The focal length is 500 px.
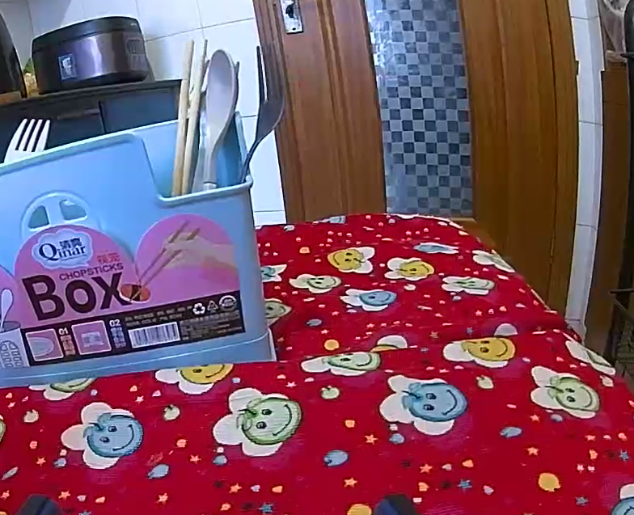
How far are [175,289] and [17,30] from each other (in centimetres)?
165.4

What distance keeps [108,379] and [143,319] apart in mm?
37

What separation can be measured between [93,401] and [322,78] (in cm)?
125.6

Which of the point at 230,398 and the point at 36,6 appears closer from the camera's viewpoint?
the point at 230,398

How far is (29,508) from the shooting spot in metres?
0.082

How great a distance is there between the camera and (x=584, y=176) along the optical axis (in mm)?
1260

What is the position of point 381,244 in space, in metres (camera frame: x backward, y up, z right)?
(-0.426, 0.012, 0.055)

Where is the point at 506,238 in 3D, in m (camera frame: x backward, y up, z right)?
(-1.377, 0.075, 0.552)

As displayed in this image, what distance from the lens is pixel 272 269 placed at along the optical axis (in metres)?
0.415

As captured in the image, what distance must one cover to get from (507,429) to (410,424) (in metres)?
0.043

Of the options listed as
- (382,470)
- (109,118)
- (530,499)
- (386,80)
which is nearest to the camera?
(530,499)

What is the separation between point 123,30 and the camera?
1.170 metres

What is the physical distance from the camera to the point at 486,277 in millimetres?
362

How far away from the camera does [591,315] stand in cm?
122.2

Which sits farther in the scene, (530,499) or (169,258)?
(169,258)

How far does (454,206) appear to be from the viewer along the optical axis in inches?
54.80

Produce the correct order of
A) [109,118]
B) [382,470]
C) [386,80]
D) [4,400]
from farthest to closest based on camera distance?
[386,80]
[109,118]
[4,400]
[382,470]

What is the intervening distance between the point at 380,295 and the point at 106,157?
0.207 metres

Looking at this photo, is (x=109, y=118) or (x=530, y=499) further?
(x=109, y=118)

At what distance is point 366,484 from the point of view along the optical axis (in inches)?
6.70

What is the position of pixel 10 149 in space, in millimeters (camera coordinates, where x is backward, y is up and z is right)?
(-260, 76, -181)

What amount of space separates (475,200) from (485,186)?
0.163ft

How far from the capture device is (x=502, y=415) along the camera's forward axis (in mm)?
199
